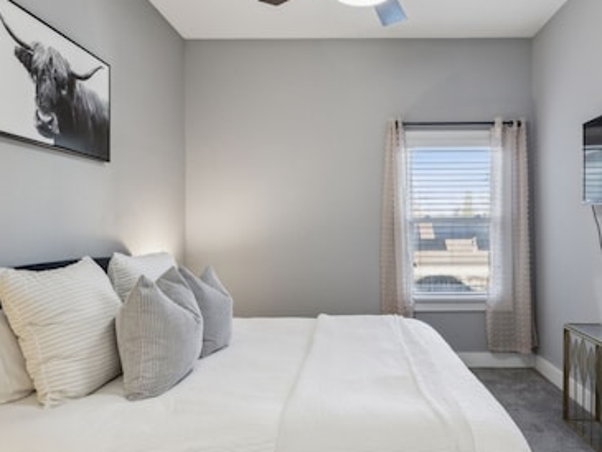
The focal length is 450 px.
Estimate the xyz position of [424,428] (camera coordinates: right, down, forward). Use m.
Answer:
(0.36, 0.58, 1.25)

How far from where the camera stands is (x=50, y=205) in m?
2.29

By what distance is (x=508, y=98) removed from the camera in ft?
12.2

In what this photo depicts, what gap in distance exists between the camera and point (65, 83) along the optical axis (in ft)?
7.75

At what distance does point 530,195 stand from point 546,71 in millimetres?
1007

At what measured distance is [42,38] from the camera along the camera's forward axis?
220cm

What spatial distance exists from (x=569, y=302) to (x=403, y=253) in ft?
4.31

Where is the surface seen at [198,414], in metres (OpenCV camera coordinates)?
(-0.31, 0.59, 1.44)

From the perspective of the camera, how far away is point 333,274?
3.86 m

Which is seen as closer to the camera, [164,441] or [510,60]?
[164,441]

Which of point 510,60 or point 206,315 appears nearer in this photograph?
point 206,315

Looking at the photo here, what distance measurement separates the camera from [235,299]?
3917mm

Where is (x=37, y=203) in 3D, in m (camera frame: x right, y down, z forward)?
(-1.17, -0.10, 2.20)

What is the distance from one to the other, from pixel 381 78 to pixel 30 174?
2720 mm

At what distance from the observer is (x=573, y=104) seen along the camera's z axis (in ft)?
9.87

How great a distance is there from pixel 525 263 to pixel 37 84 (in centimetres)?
350

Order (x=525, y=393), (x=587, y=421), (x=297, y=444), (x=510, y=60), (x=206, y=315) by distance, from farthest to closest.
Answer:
(x=510, y=60) → (x=525, y=393) → (x=587, y=421) → (x=206, y=315) → (x=297, y=444)

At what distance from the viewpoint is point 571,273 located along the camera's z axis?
304 cm

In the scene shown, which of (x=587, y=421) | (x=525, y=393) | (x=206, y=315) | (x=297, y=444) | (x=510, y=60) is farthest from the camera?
(x=510, y=60)

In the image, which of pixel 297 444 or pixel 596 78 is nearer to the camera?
pixel 297 444

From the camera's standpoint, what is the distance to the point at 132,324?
1683mm

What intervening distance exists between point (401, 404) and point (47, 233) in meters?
1.79

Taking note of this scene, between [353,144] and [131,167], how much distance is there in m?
1.76
